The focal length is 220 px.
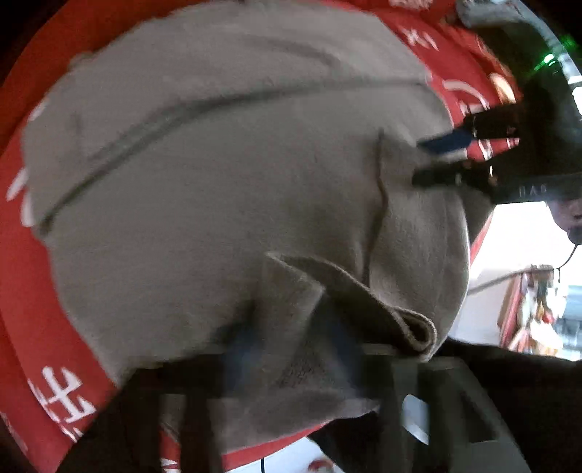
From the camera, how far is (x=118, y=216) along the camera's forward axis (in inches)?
4.33

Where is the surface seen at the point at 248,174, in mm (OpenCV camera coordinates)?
(-28, -46, 134)

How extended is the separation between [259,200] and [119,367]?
0.15 metres

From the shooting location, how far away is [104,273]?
10.5 cm

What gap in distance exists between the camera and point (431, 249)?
0.14 metres

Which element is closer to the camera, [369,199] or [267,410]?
[267,410]

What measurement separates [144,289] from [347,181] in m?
0.15

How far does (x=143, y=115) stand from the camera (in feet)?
0.39

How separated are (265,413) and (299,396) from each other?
0.02 metres

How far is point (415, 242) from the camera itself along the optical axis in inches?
5.47

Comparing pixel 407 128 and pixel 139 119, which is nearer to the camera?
pixel 139 119

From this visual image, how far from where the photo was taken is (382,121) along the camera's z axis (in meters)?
0.17

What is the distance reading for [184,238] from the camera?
0.398 feet

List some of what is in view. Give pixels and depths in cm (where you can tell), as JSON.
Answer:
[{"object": "red cloth", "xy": [54, 327]}, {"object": "grey knit sweater", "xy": [236, 163], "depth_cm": 13.3}]

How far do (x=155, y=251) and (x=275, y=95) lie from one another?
0.14 meters

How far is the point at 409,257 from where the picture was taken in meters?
0.14

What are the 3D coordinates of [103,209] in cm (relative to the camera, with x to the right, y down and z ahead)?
(-12.3, -2.5, 10.7)
